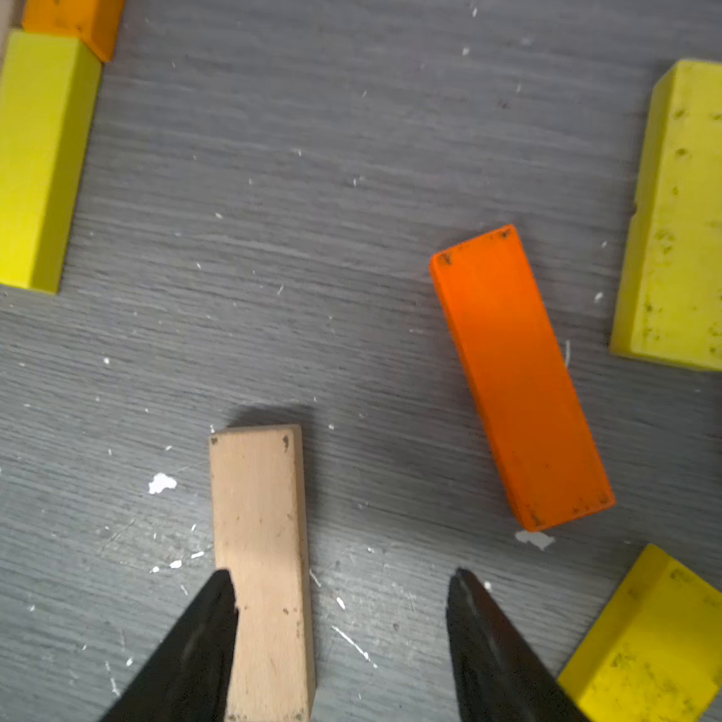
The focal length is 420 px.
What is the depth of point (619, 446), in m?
0.143
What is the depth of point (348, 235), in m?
0.157
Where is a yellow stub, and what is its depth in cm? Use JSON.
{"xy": [712, 101], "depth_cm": 13.2}
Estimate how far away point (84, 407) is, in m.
0.167
